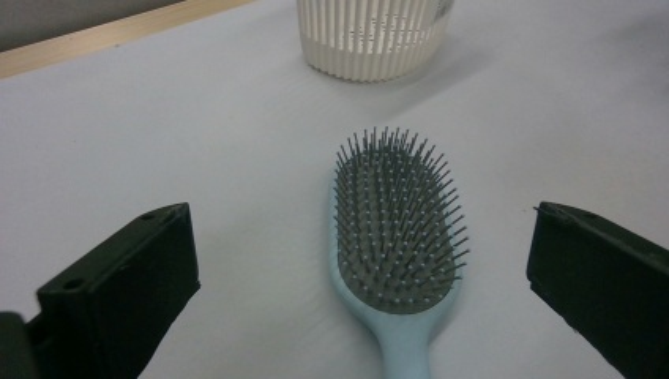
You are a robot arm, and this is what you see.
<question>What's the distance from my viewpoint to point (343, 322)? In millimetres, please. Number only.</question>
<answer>179</answer>
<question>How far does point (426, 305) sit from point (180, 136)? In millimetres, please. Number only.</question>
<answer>207</answer>
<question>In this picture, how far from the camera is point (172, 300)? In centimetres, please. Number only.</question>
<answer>7.7</answer>
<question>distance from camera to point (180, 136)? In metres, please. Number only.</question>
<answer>0.257</answer>
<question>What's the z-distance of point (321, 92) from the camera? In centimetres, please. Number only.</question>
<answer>29.6</answer>
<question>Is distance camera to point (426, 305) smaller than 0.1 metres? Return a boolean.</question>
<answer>false</answer>
